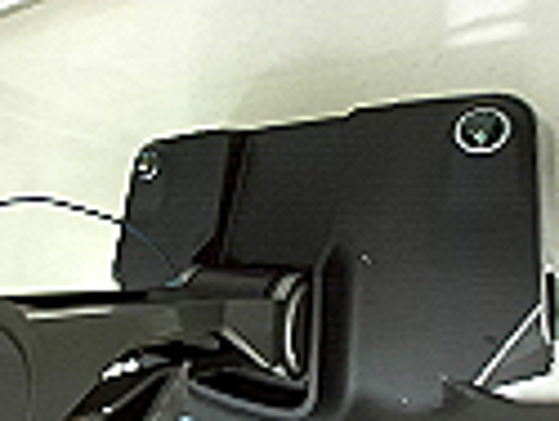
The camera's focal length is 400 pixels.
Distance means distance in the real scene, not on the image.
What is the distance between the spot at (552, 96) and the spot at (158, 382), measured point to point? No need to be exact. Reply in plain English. Measured in 3D, the distance from the spot at (552, 96) to the spot at (158, 382) is 31 inches.
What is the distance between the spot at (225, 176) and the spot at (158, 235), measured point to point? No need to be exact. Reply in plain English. Measured in 3D, the distance from the spot at (225, 176) to the spot at (158, 235) is 6 inches.
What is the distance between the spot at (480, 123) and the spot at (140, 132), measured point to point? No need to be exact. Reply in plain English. Measured in 3D, the distance from the spot at (480, 123) to the spot at (140, 132) is 37 inches.
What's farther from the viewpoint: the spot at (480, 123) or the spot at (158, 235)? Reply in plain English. Between the spot at (480, 123) and the spot at (158, 235), the object deeper in the scene is the spot at (158, 235).
